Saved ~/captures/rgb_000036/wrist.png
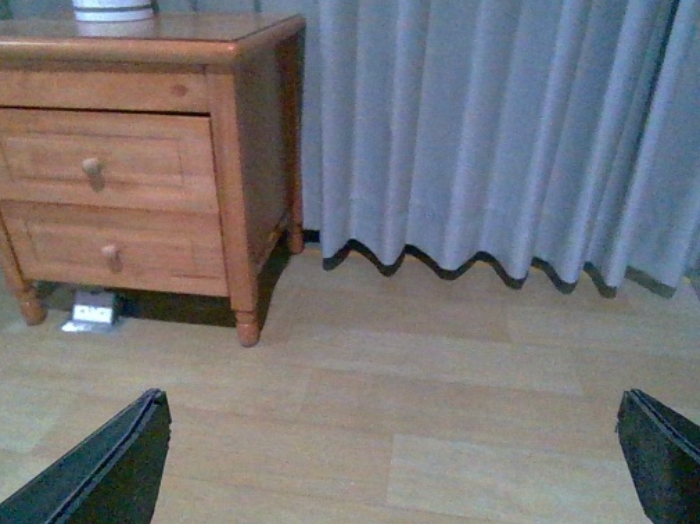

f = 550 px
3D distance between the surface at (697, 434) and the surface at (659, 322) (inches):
44.3
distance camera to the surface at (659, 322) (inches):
41.9
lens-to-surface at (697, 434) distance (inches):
3.3
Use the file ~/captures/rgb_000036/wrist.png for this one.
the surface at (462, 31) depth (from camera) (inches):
37.1
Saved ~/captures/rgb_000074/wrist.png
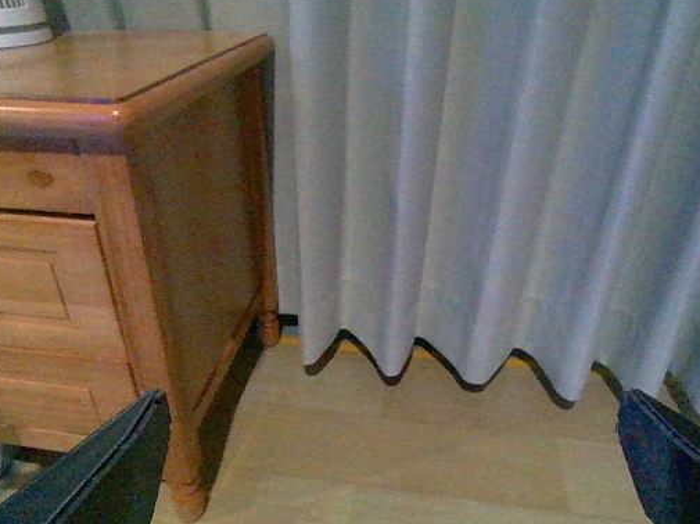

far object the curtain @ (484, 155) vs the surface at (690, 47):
curtain @ (484, 155)
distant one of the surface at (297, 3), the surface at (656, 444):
surface at (297, 3)
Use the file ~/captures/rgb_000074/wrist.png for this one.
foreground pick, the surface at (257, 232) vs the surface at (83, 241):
surface at (83, 241)
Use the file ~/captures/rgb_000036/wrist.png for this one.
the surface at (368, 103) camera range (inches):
39.5
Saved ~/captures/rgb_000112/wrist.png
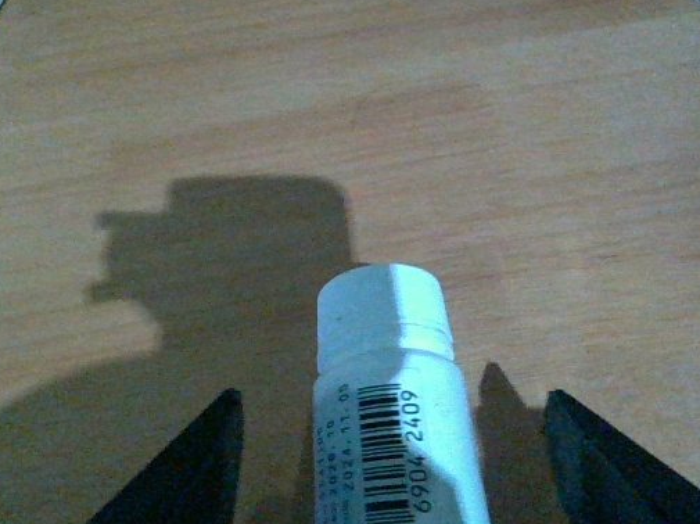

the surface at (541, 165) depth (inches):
6.3
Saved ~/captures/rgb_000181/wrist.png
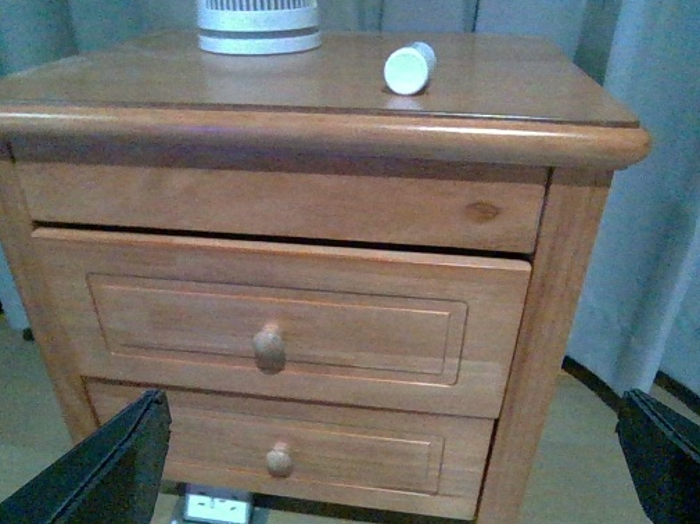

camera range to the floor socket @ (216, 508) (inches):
25.7
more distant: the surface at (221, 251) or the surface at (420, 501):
surface at (420, 501)
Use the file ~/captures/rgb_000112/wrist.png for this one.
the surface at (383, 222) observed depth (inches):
6.0
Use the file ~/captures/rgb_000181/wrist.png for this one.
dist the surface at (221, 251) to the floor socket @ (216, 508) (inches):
15.5
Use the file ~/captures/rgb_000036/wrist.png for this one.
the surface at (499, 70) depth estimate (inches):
37.5
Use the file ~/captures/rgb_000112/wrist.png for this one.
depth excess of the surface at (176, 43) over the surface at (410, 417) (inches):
4.2
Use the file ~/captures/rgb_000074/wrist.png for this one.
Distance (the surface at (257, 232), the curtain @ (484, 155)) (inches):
13.4
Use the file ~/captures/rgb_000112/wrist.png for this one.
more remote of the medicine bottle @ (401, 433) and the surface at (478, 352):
surface at (478, 352)
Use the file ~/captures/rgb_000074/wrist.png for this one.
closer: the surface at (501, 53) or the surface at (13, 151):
surface at (13, 151)
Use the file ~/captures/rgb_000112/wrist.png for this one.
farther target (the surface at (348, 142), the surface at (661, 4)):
surface at (661, 4)
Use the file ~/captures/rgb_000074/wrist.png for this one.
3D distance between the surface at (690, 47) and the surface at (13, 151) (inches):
26.2
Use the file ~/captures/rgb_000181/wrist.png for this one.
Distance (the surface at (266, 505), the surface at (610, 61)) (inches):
25.9
